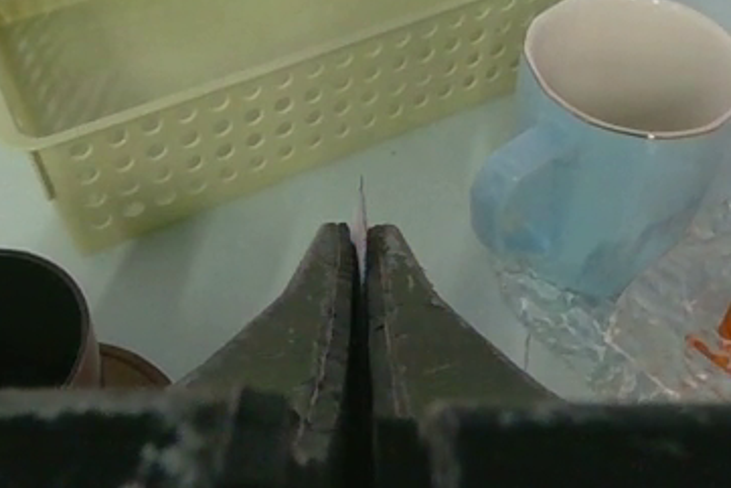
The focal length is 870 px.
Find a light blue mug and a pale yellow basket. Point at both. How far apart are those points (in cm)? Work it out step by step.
Light blue mug: at (612, 142), depth ≈ 29.5 cm
Pale yellow basket: at (248, 9), depth ≈ 52.2 cm
Gap across the image ≈ 17.3 cm
Depth gap = 52.2 - 29.5 = 22.7 cm
Distance = √(gap across the image² + depth gap²) = √(17.3² + 22.7²) = 28.5 cm
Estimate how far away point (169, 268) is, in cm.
38.9
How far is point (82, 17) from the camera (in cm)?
51.3
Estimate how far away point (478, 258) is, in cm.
39.7
